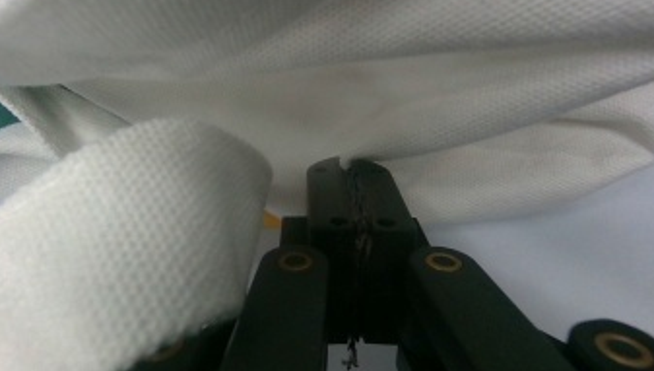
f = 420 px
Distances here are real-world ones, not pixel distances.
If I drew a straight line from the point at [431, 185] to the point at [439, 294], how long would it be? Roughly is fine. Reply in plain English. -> Looks like 56 mm.
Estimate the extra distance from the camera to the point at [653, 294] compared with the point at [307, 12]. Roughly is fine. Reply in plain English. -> The point at [653, 294] sits 48 mm further back.
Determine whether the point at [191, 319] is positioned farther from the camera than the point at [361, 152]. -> nope
